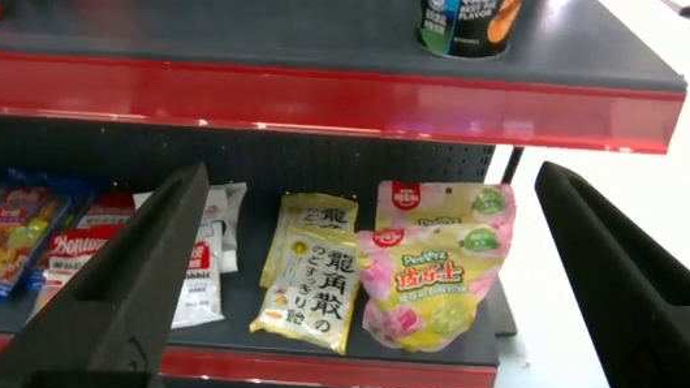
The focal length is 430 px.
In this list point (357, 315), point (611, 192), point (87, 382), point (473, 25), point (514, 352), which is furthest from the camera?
point (611, 192)

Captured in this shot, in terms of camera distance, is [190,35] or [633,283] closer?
[633,283]

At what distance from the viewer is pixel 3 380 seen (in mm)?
62

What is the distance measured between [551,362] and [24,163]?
128.1cm

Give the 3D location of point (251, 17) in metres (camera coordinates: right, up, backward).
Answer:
(-0.070, 0.133, -0.320)

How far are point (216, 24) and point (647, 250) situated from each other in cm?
30.0

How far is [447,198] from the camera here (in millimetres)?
521

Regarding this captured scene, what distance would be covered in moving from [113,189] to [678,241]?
1703mm

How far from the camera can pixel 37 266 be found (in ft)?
2.08

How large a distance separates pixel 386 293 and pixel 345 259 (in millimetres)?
149

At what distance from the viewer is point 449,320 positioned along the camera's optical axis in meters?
0.55

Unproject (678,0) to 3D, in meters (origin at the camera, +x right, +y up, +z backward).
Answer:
(2.122, 1.232, -2.735)

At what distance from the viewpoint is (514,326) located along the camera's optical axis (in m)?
1.17

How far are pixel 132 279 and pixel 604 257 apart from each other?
0.10 metres

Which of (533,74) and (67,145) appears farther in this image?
(67,145)

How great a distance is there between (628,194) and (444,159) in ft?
4.03

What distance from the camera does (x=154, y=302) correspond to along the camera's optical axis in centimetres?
9.0

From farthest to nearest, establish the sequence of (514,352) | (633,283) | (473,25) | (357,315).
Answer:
(514,352)
(357,315)
(473,25)
(633,283)

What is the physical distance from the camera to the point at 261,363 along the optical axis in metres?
0.58

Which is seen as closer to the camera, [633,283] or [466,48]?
[633,283]

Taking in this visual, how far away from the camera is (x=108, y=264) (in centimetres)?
8.5

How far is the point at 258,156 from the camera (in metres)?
0.72

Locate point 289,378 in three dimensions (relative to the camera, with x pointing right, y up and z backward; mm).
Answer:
(-76, -255, -588)
